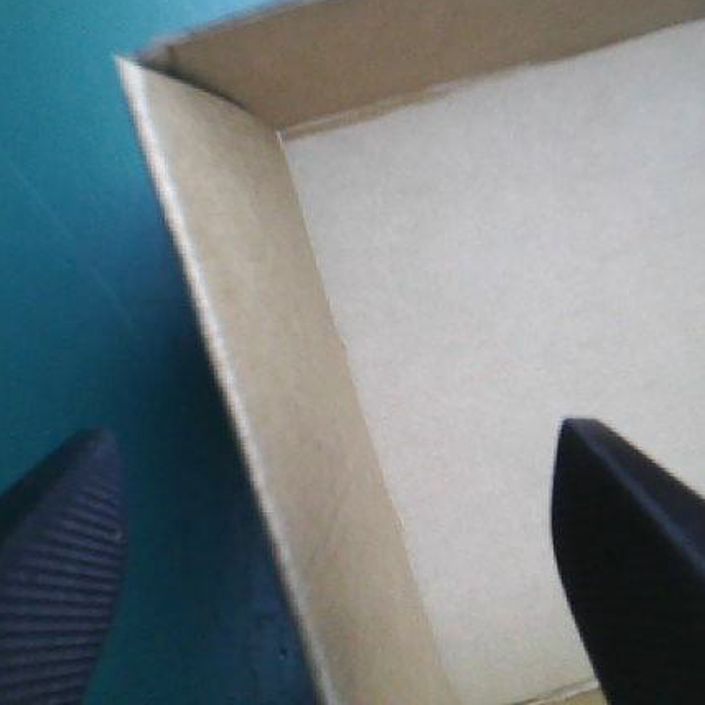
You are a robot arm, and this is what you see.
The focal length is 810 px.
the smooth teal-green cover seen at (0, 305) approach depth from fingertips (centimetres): 11.5
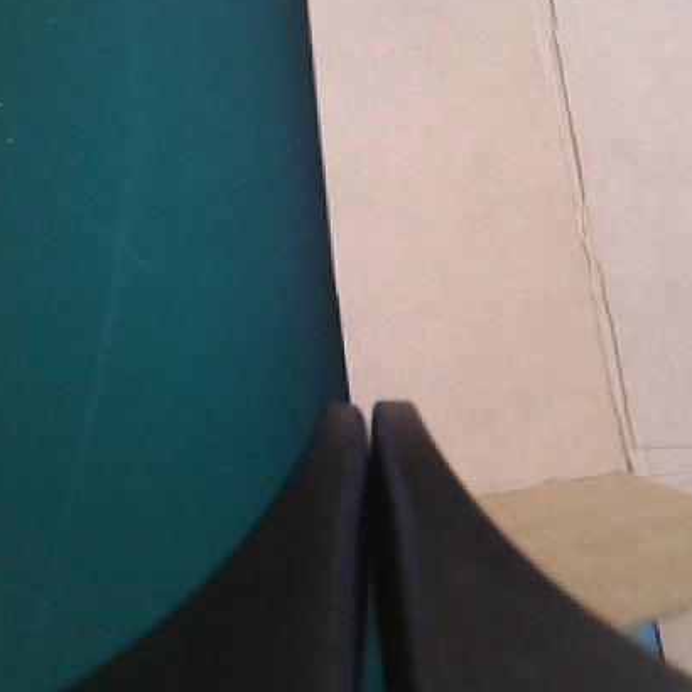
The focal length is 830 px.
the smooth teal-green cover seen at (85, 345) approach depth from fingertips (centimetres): 17.0
